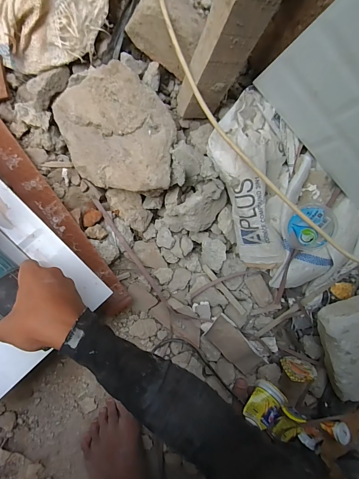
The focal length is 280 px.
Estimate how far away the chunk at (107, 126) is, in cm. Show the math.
Edges: (114, 60), (114, 188)
True size ≈ 20.8 cm
Size in pixels = 188 - 60 = 128 px
Depth = focal length · true size / size in pixels = 280 · 20.8 / 128 = 45.5 cm
